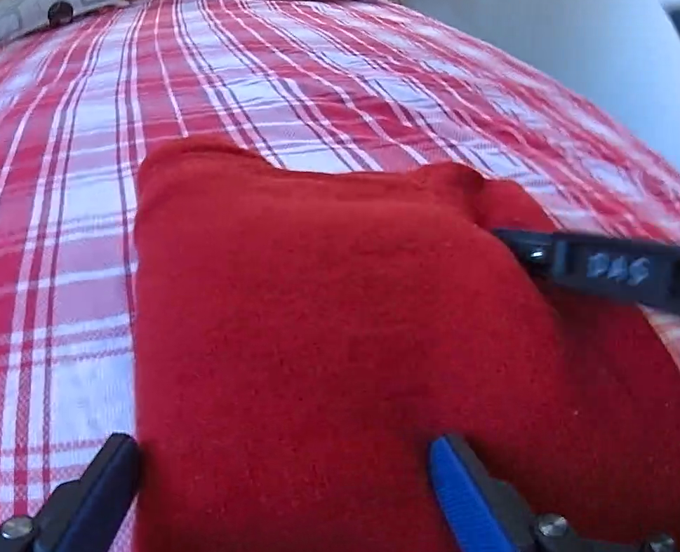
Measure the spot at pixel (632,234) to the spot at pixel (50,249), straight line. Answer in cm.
42.7 centimetres
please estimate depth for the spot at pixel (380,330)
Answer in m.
0.125 metres
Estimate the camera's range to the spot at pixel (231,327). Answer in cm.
12.2 centimetres
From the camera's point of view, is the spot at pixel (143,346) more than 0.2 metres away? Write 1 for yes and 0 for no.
0
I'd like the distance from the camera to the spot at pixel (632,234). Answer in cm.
29.6 centimetres
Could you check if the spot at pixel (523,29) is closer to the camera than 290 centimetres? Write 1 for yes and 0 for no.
1
